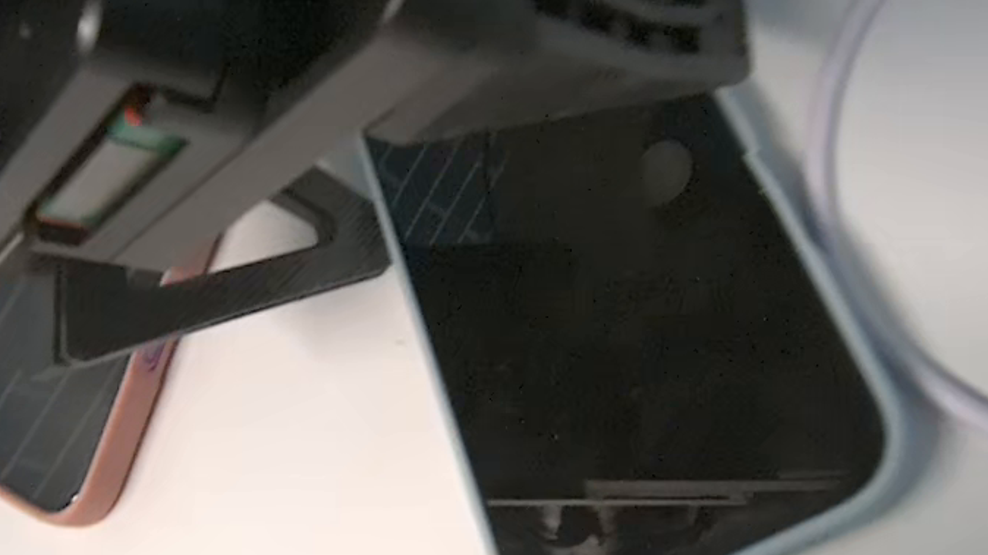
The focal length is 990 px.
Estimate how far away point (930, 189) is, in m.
0.166
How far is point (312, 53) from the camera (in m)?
0.098
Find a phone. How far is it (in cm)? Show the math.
Pixel: (651, 358)
Opposite edges: (443, 402), (828, 276)
Span in the image = √((828 - 443)² + (402 - 276)²) = 405 px
Physical span ≈ 7.1 cm
Distance = focal length · physical span / span in the image = 990 · 7.1 / 405 = 17.4 cm
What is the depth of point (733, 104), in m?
0.183
